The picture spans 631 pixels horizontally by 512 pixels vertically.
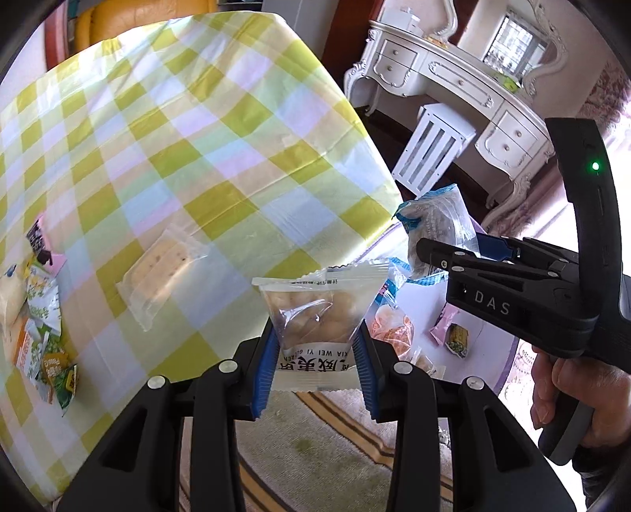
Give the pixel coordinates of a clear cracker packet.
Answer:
(162,275)

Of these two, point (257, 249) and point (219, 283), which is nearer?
point (219, 283)

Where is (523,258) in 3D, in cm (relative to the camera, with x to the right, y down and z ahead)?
(16.2, -0.3, 13.9)

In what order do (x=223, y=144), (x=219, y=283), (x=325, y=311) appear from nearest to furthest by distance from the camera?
(x=325, y=311) < (x=219, y=283) < (x=223, y=144)

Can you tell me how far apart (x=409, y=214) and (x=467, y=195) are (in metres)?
1.68

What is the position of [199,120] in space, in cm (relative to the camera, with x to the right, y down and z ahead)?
(-16.4, -19.8, 27.0)

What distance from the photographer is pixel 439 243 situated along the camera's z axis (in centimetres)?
15.5

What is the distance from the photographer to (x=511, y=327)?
0.261 ft

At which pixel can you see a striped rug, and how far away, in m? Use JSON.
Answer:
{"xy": [354, 432], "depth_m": 0.117}

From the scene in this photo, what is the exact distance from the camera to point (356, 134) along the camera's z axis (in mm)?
265

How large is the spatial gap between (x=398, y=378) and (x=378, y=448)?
8.3 cm

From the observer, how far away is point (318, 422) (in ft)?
0.40

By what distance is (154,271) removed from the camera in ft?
0.52

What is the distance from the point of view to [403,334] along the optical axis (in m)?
0.29

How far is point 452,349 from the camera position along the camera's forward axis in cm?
33.9

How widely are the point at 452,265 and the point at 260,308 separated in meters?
0.14

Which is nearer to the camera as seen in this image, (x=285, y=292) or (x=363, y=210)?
(x=285, y=292)

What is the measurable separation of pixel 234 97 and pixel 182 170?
141mm

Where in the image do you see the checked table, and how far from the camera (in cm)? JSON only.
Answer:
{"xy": [197, 137], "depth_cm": 25.9}

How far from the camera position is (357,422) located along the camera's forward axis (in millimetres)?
125
